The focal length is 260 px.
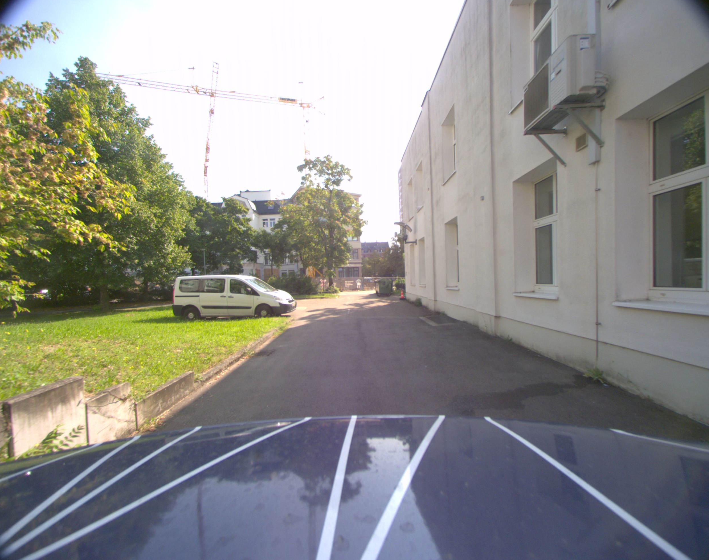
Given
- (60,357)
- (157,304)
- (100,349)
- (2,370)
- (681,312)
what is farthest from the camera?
(157,304)

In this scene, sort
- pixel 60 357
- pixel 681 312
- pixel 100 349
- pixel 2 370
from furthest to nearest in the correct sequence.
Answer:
pixel 100 349 → pixel 60 357 → pixel 2 370 → pixel 681 312

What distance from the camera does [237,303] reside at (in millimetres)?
10232

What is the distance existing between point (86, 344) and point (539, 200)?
384 inches

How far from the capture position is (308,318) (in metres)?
11.1

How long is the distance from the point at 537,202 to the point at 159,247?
18.0 metres

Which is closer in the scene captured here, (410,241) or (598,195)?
(598,195)

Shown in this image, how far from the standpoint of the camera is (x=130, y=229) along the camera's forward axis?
15.0m

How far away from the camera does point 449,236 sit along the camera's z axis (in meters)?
9.16

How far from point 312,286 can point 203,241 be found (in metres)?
10.7

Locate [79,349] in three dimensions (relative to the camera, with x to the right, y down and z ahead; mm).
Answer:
(-5373, 1358, 5059)

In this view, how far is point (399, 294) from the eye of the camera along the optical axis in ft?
65.7

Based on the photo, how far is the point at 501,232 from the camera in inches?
222

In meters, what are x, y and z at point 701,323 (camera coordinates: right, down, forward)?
(3.26, 0.41, 2.41)

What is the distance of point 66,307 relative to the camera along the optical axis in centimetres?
2158

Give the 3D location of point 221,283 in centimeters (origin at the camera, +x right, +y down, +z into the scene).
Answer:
(-608, 19, 1191)

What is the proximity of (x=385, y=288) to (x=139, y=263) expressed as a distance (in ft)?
51.0

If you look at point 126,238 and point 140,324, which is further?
point 126,238

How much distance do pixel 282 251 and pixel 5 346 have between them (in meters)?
23.2

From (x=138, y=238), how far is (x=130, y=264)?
12.7 feet

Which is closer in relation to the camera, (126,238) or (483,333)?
(483,333)

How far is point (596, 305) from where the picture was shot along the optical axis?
136 inches

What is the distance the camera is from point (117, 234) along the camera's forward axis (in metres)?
13.4
